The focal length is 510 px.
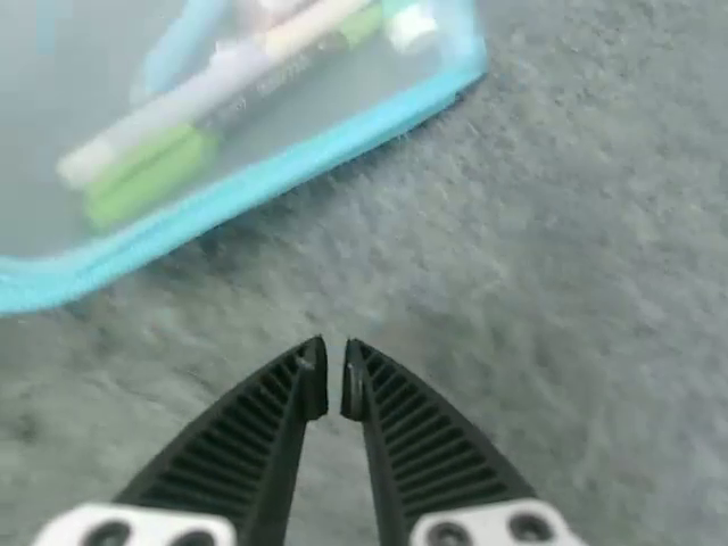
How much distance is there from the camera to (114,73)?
197mm

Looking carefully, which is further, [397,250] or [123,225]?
[397,250]

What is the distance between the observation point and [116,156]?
0.193m

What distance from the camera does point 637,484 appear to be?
0.737 ft

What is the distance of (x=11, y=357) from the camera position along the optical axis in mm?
177

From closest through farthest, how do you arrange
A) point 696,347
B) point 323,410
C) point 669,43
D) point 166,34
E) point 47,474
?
point 323,410
point 47,474
point 166,34
point 696,347
point 669,43

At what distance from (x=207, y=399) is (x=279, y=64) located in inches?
5.39

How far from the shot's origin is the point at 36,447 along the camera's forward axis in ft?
0.575

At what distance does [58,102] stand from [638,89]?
0.259 m

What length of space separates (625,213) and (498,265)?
2.80 inches

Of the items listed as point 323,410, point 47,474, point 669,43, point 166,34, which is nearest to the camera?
point 323,410

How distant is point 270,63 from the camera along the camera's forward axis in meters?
0.212

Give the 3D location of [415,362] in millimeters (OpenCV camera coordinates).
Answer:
(17, 37, 212)

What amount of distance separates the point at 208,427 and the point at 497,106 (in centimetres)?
19.7

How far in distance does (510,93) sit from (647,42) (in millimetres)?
87

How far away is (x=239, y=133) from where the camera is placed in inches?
8.07

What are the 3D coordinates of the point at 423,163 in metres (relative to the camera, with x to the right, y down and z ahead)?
(0.021, -0.048, 0.224)

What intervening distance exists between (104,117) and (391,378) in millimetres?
156

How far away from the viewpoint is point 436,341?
0.704ft

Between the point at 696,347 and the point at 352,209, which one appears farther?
the point at 696,347

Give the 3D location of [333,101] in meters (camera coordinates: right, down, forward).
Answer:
(-0.018, -0.073, 0.217)

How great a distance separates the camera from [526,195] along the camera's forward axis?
234mm
